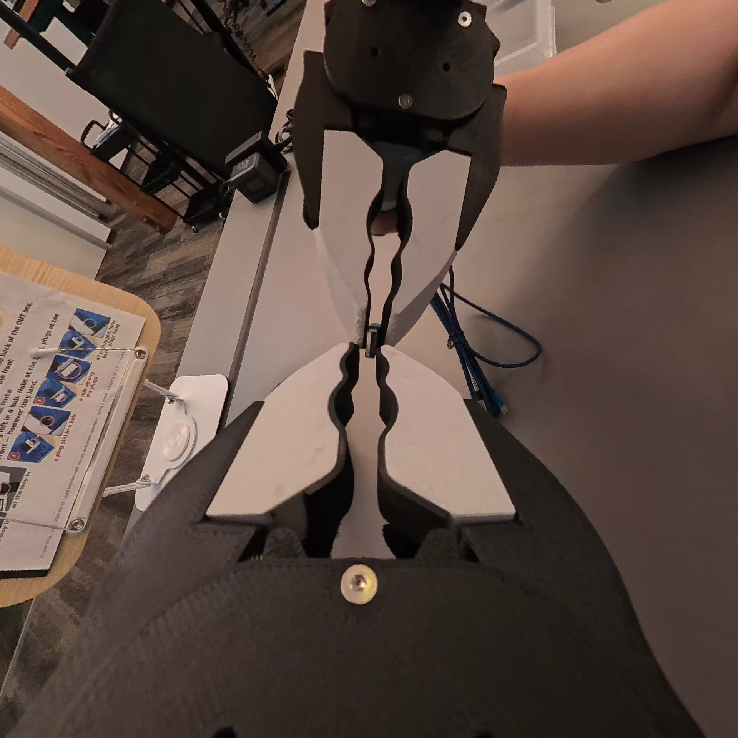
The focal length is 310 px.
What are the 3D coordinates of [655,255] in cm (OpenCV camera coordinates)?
(25.0, -9.9, 26.9)

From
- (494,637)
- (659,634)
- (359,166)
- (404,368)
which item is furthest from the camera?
(659,634)

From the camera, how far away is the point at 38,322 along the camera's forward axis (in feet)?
1.098

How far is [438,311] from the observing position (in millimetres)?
277

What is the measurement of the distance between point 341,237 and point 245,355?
1.362 feet

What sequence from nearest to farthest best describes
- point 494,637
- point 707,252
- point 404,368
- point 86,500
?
point 494,637
point 404,368
point 707,252
point 86,500

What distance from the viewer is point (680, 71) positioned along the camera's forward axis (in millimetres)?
217

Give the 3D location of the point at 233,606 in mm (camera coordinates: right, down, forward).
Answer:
(-21, 36, 47)

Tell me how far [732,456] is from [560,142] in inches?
10.26

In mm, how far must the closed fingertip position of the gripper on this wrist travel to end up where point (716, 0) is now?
331

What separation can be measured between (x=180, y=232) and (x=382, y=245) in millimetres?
2841

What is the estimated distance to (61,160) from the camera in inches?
83.25

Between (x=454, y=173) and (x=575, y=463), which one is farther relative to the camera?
(x=575, y=463)

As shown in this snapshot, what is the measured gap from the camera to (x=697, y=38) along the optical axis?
0.209 meters

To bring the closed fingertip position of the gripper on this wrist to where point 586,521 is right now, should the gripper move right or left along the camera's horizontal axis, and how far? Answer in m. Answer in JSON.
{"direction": "right", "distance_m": 0.045}

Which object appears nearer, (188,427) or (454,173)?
(454,173)

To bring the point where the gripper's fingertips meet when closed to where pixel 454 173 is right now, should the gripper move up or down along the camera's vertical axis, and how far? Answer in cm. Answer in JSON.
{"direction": "up", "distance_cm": 7.7}

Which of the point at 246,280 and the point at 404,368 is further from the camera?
the point at 246,280

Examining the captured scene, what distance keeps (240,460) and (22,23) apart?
2.105 m

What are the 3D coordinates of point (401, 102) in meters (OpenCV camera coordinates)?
(0.013, -0.112, 0.130)

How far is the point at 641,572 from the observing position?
0.213 m

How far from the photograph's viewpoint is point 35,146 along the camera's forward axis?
80.08 inches

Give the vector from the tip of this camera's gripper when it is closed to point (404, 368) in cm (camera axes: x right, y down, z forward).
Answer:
(1.3, 0.9, -3.5)

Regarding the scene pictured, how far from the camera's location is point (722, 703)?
18.1 centimetres

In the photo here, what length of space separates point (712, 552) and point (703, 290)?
0.192 m

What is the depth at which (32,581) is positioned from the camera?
30.5 cm

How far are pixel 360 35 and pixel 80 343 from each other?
1.345 feet
